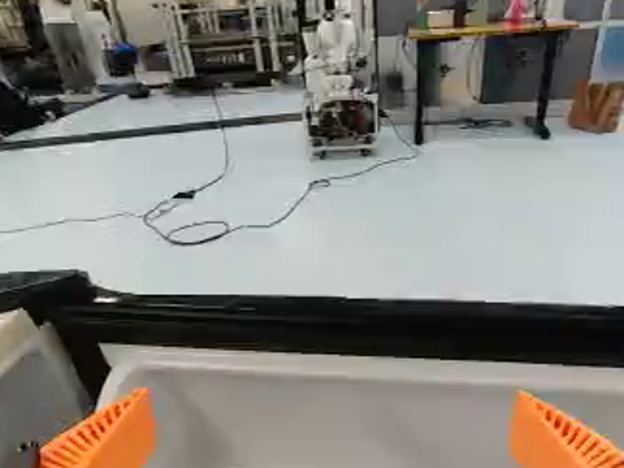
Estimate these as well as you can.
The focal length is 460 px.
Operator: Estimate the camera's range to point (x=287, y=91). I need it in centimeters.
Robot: Looks like 571.8 cm.
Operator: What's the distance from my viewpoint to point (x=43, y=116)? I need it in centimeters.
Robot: The depth is 535.4 cm.
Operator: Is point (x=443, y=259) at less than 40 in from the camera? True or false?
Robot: false
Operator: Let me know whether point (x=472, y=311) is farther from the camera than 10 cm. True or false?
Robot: true
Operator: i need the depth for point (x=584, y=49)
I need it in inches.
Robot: About 140.3 in.
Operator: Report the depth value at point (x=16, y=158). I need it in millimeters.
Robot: Roughly 4187 mm.
